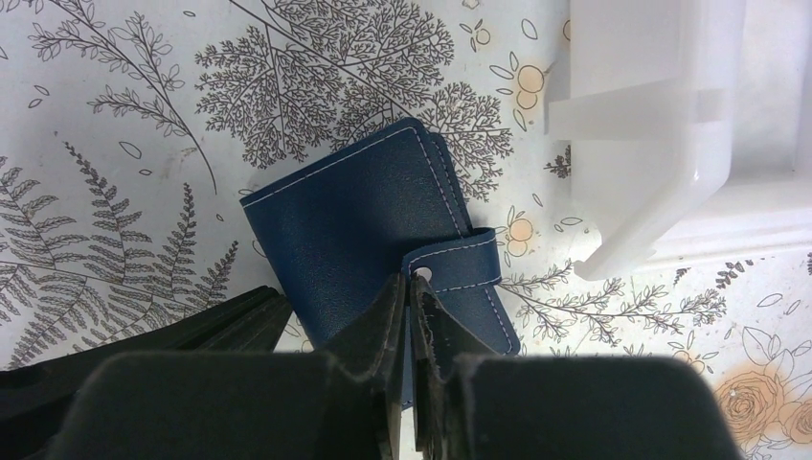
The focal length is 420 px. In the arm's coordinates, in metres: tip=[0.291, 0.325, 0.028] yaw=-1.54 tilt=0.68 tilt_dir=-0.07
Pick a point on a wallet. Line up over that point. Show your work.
Wallet: at (362, 219)
Going straight down, the gripper lands at: (403, 267)
Error right in the picture ≈ -0.016 m
Error up in the picture ≈ 0.023 m
Picture right, in the arm's axes = (cos(yaw), sin(yaw)) = (cos(-1.54), sin(-1.54)) = (0.031, -1.000)
Picture up, in the arm's axes = (-sin(yaw), cos(yaw)) = (1.000, 0.031)
Move = error right × picture right + error up × picture up = -0.016 × (0.031, -1.000) + 0.023 × (1.000, 0.031) = (0.023, 0.017) m
Target = tip + move = (0.291, 0.325) + (0.023, 0.017) = (0.314, 0.342) m
Distance to move = √(0.023² + 0.017²) = 0.029 m
Lined up to begin with (within 0.02 m)? 0.029 ≥ 0.02, so no
